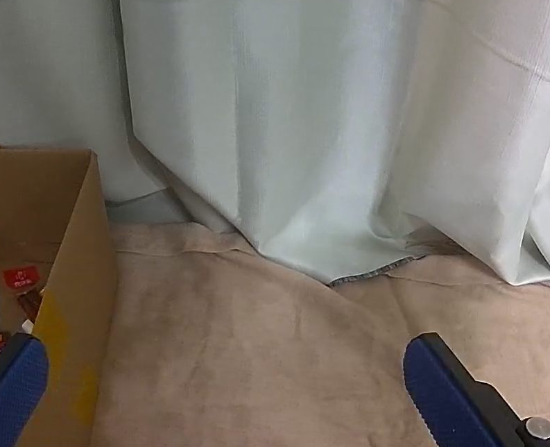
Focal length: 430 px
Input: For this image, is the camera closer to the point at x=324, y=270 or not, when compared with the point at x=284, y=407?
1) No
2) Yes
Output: 1
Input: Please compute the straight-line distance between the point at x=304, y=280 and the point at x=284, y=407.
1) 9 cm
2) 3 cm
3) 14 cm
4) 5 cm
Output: 3
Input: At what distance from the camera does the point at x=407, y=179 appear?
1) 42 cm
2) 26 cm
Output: 1
